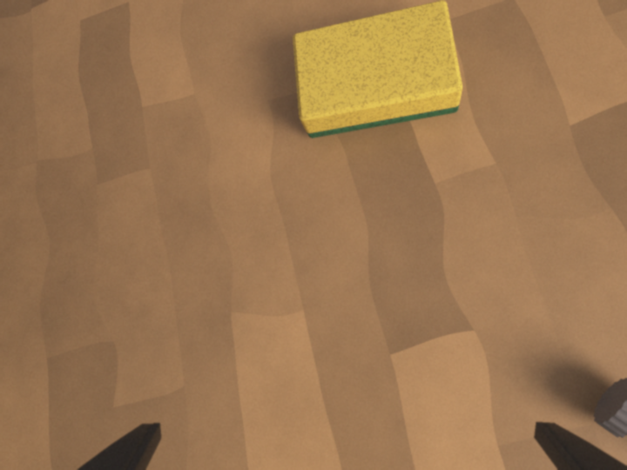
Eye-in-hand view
The depth of pixel (195, 356) is two hundred fifty millimetres.
Seen from the camera, pixel (93, 270) lies at a depth of two hundred seventy-eight millimetres.
Pixel (141, 91) has a depth from the camera of three hundred three millimetres.
Of the two, pixel (341, 308) and pixel (144, 103), the one nearest the camera is pixel (341, 308).
From the lens, the sponge near (377, 70) is about two hundred thirty-eight millimetres away.
From the lens, pixel (504, 314) is about two hundred twenty millimetres away.
